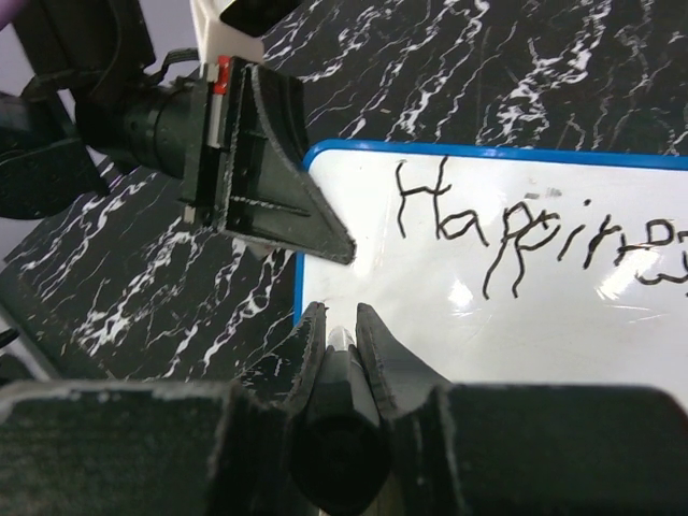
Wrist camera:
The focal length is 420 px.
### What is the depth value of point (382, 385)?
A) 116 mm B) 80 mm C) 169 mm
B

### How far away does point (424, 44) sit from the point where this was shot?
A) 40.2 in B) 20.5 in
B

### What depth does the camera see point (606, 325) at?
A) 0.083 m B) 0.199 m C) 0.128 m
B

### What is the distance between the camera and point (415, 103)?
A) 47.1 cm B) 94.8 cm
A

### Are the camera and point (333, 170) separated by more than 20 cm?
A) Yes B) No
A

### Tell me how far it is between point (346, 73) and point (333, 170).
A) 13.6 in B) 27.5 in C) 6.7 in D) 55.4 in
A

